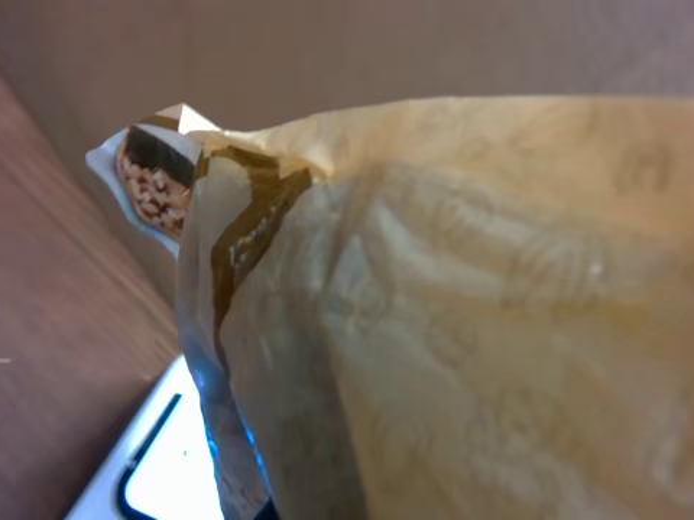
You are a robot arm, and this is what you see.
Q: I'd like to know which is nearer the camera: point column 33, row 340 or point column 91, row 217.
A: point column 33, row 340
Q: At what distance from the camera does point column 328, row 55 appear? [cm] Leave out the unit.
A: 26.6
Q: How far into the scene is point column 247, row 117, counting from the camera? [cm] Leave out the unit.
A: 30.3
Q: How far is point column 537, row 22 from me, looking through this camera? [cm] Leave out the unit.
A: 21.3
